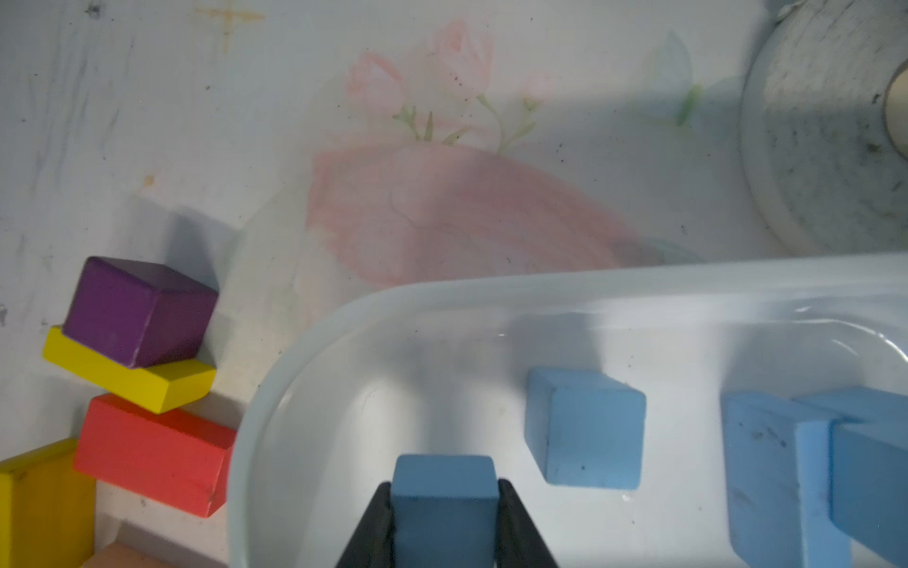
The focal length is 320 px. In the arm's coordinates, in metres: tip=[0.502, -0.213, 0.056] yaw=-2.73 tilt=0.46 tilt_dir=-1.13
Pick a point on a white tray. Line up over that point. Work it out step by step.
White tray: pixel (405, 375)
Spot straight below the gripper: (443, 484)
Offset right in the image ≈ -0.017 m
Offset up in the image ≈ 0.024 m
Image right, in the arm's axes = (cos(yaw), sin(yaw)) = (cos(-2.73), sin(-2.73)) = (-0.916, -0.400)
Image up, in the arm's axes = (-sin(yaw), cos(yaw)) = (0.400, -0.916)
Move = offset right * image right + offset up * image up = -0.017 * (-0.916, -0.400) + 0.024 * (0.400, -0.916) = (0.025, -0.015) m
New position = tip + move = (0.502, -0.213) + (0.025, -0.015) = (0.527, -0.228) m
Distance to move = sqrt(0.025^2 + (-0.015)^2) = 0.029 m
Lined up before moving (within 0.02 m)? 0.029 >= 0.02, so no
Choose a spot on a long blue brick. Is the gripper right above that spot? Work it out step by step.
Long blue brick: pixel (783, 531)
Spot straight below the gripper: (443, 484)
Offset right in the image ≈ 0.110 m
Offset up in the image ≈ -0.018 m
Image right, in the arm's axes = (cos(yaw), sin(yaw)) = (cos(-2.73), sin(-2.73)) = (-0.916, -0.400)
Image up, in the arm's axes = (-sin(yaw), cos(yaw)) = (0.400, -0.916)
Move = offset right * image right + offset up * image up = 0.110 * (-0.916, -0.400) + (-0.018) * (0.400, -0.916) = (-0.108, -0.028) m
New position = tip + move = (0.502, -0.213) + (-0.108, -0.028) = (0.394, -0.241) m
Distance to move = sqrt((-0.108)^2 + (-0.028)^2) = 0.112 m
Lined up (within 0.02 m)? 0.112 >= 0.02, so no
